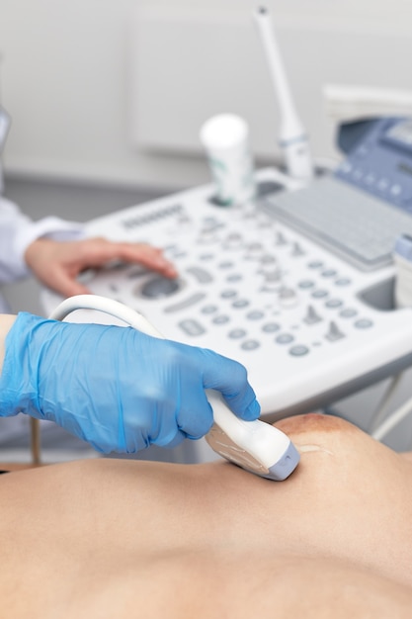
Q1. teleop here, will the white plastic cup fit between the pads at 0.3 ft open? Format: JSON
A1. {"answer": true}

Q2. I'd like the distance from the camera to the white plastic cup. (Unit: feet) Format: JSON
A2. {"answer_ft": 5}

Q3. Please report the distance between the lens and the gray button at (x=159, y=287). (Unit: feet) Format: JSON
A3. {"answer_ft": 5}

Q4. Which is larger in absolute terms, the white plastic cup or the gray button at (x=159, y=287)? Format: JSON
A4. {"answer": "white plastic cup"}

